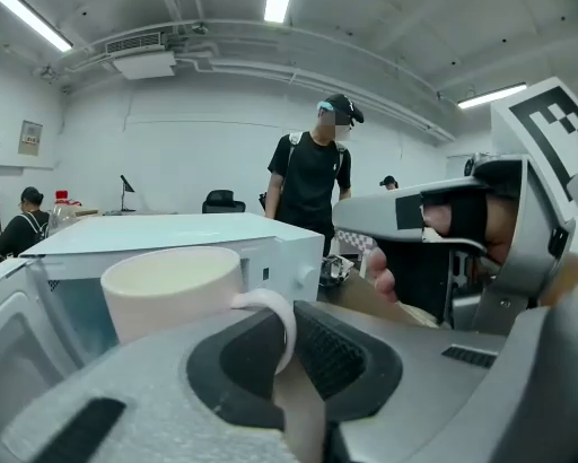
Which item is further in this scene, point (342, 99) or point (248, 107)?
point (248, 107)

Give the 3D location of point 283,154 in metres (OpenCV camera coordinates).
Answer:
(-0.028, -0.424, 0.877)

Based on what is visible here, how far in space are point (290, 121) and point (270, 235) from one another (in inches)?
104.55

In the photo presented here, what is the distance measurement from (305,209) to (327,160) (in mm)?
303

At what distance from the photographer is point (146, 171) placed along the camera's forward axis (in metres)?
1.992

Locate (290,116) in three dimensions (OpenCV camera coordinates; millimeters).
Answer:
(30, -1769, 2302)

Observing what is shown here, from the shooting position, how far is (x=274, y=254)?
282mm

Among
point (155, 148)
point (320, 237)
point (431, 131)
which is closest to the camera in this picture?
point (320, 237)

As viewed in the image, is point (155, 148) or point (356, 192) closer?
point (155, 148)

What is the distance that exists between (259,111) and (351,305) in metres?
2.719

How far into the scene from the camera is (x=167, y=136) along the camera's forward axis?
1963mm

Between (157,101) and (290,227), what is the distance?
10.320ft

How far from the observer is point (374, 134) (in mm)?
2640

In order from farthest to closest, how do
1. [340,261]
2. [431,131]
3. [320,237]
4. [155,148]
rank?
[431,131]
[155,148]
[340,261]
[320,237]

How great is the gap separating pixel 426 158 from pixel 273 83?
3503 mm

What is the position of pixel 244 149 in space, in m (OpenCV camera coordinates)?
(-0.655, -1.195, 2.281)

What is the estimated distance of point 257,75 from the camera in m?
1.723

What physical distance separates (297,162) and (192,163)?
2.026 m

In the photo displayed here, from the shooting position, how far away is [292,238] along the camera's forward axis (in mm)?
279

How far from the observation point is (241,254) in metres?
0.251

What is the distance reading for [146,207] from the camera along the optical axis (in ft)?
6.894

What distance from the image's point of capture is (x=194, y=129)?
204.3cm
